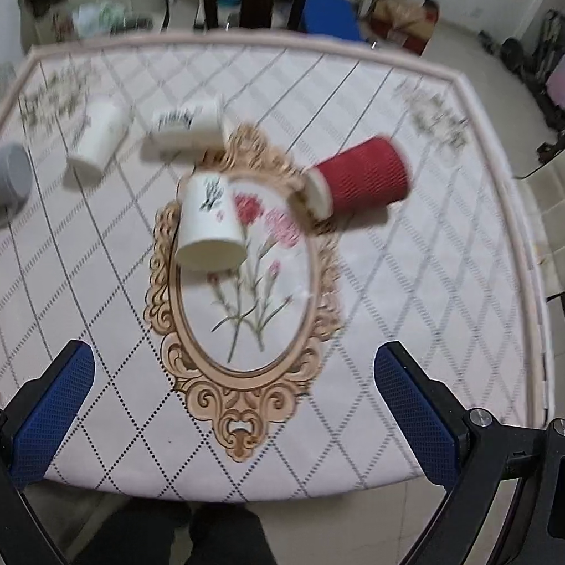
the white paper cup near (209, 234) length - 107 mm
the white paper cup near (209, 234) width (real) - 62 mm
